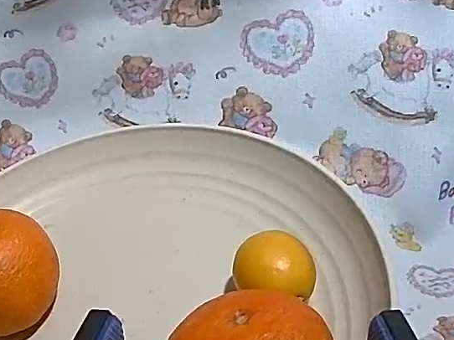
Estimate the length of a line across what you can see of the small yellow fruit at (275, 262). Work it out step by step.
True size ~ 2.8 cm
Endpoints: (235, 255), (315, 269)
Size in pixels = sqrt((315 - 235)**2 + (269 - 255)**2) = 81 px
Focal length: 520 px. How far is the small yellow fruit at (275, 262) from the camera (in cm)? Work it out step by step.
Depth = focal length * true size / size in pixels = 520 * 2.8 / 81 = 18.0 cm
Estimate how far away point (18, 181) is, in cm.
22.7
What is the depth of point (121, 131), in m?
0.240
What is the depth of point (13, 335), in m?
0.180
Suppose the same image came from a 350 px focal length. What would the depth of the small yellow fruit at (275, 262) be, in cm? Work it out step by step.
Depth = focal length * true size / size in pixels = 350 * 2.8 / 81 = 12.1 cm
